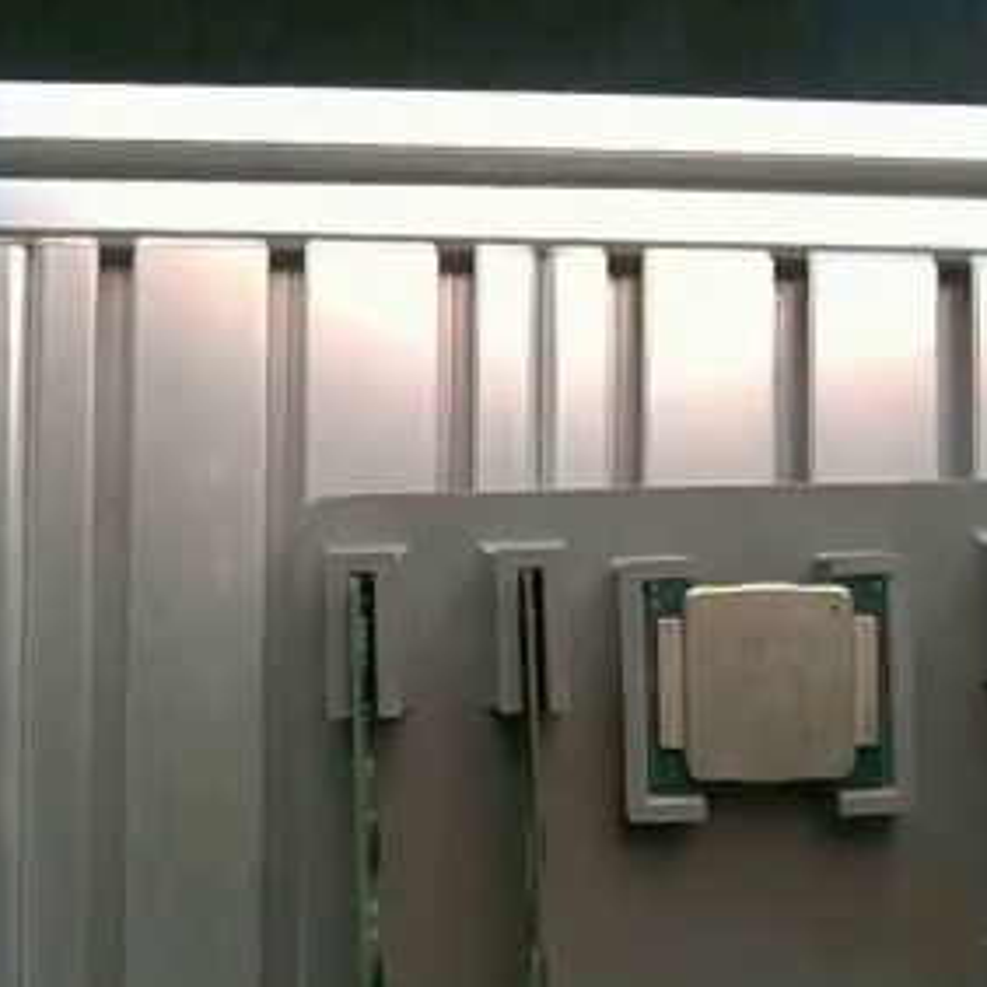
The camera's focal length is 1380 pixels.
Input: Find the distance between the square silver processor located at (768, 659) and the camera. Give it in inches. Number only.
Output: 11.9
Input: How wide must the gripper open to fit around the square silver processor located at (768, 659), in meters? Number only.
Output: 0.038
